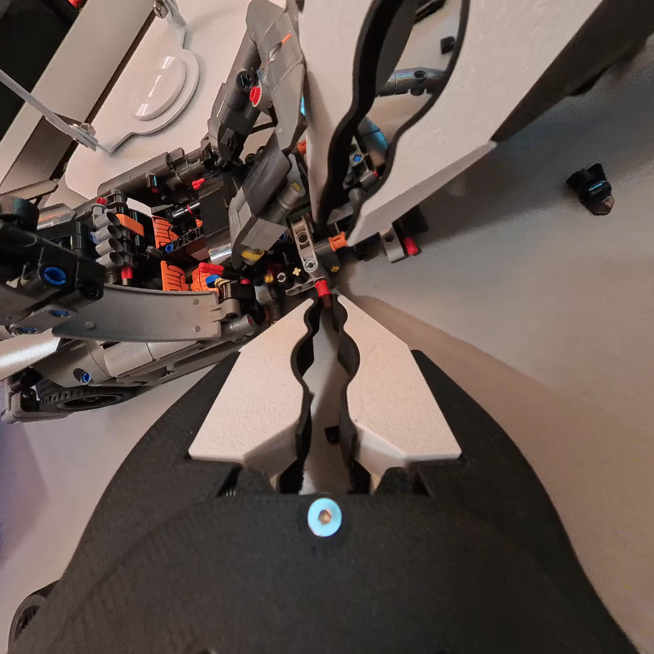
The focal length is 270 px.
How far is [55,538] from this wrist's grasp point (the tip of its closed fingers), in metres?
0.243

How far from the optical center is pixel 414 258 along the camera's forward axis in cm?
14.6

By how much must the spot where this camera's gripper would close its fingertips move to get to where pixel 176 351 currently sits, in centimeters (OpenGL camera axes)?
(-7.2, -2.7, 2.0)

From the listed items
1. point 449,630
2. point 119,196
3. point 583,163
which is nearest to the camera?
point 449,630

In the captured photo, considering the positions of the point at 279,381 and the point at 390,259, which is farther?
the point at 390,259

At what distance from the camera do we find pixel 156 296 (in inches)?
4.76

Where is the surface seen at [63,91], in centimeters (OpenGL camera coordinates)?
(-30.9, 27.6, -32.2)

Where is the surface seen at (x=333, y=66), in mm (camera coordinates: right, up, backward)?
(2, 76, -80)

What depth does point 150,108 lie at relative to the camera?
23.4cm

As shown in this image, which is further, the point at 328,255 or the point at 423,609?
the point at 328,255

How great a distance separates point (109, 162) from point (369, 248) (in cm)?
26.5

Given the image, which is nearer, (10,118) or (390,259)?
(390,259)

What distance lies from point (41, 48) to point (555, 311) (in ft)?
4.537

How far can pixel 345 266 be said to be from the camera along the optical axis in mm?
158

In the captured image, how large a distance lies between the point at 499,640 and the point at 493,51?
0.365 feet

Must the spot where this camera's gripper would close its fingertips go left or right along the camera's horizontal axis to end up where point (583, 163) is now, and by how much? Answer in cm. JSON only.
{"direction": "right", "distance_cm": 12.0}

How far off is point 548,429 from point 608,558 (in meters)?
0.045

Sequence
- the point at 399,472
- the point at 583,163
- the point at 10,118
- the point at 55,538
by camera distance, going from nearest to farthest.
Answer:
the point at 399,472 < the point at 583,163 < the point at 55,538 < the point at 10,118

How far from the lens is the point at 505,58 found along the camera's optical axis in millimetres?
64

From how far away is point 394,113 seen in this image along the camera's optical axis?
0.552 feet

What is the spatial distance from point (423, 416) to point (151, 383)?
0.164m

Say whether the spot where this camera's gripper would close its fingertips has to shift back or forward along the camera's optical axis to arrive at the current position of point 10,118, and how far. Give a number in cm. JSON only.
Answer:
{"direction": "forward", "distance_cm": 62.9}

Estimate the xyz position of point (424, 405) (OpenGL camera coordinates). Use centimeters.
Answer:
(2.7, -2.2, -7.5)

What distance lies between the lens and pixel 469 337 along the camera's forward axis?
12.9cm

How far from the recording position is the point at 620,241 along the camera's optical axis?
118mm

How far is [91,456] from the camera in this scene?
7.44 inches

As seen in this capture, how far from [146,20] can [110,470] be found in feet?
1.451
